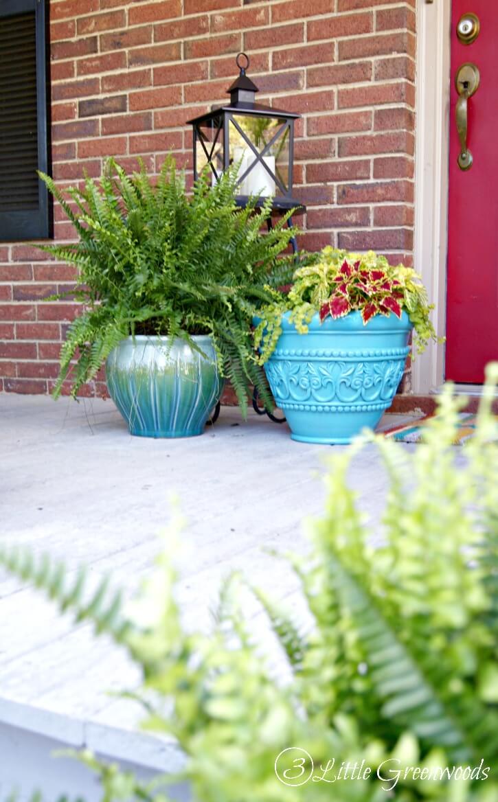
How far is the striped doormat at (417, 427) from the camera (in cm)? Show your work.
Edge pixels: (383, 433), (475, 419)
True size ≈ 28.8 cm
Size in pixels = sqrt((475 - 383)^2 + (433 - 419)^2) = 93 px
Focal length ≈ 840 px
Distance = focal length * true size / size in pixels = 840 * 28.8 / 93 = 260.1 cm
